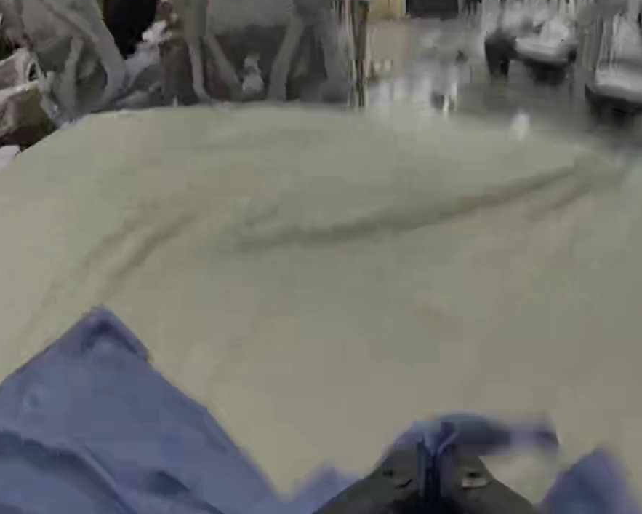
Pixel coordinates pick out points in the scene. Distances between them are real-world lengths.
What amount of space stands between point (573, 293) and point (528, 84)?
3156 millimetres

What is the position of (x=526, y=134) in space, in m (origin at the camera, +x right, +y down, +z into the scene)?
(0.392, -0.248, 0.718)

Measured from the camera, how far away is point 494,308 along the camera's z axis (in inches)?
14.75

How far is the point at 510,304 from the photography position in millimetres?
376

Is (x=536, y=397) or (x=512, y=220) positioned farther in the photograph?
(x=512, y=220)

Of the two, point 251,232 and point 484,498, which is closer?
point 484,498

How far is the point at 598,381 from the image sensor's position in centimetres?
28.8

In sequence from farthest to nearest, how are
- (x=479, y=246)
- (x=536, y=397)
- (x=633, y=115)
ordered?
(x=633, y=115) > (x=479, y=246) > (x=536, y=397)

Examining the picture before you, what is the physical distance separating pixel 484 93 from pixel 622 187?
2.428m

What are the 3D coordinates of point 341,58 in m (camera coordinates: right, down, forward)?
(0.033, -0.567, 1.115)

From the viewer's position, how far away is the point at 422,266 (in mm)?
433

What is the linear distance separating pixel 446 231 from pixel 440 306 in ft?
0.419

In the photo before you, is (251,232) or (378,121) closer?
(251,232)

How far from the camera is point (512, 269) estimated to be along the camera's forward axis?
1.362ft

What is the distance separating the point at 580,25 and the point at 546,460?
3506mm

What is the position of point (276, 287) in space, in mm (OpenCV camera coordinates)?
(-47, 31, 432)

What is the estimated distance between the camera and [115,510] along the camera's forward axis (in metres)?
0.249

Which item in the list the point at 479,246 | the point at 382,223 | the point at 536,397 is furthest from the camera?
the point at 382,223

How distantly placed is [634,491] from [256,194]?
56.5cm

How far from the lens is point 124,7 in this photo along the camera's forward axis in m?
1.364

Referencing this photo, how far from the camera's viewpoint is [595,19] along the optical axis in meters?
2.370

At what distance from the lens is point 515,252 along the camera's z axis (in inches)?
17.14

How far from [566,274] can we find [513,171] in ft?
0.828
